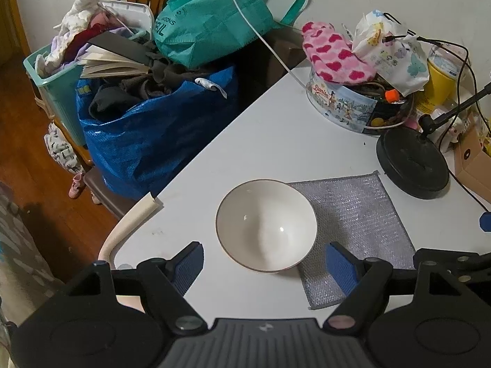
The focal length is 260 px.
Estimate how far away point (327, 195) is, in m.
0.387
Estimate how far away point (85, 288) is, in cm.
6.9
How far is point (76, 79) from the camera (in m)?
0.543
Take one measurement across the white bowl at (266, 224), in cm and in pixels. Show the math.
Physical size ≈ 11.2 cm
Edge pixels: (223, 198), (308, 252)
Size in pixels = sqrt((308 - 223)^2 + (252 - 198)^2) = 101 px
